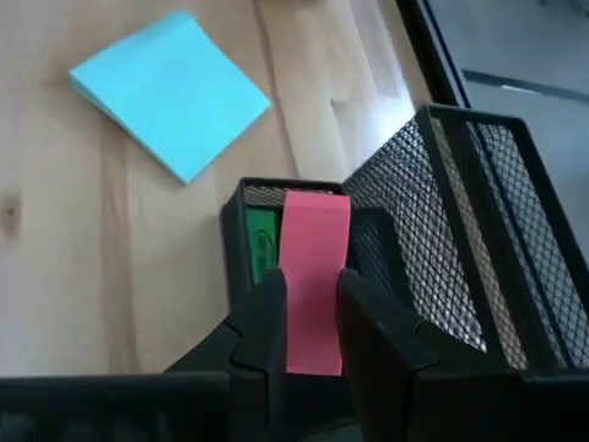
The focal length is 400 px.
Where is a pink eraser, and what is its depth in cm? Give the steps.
Position in the image: (317, 213)
Edges: (306, 374), (317, 193)
Span in the image = √((317 - 306)² + (374 - 193)²) = 181 px
Actual span ≈ 4.8 cm
Depth = focal length · actual span / span in the image = 400 · 4.8 / 181 = 10.6 cm
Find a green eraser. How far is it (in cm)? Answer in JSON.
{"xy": [260, 219], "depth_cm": 20.3}
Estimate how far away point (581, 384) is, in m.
0.036
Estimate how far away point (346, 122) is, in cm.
26.7
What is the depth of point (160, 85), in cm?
20.9
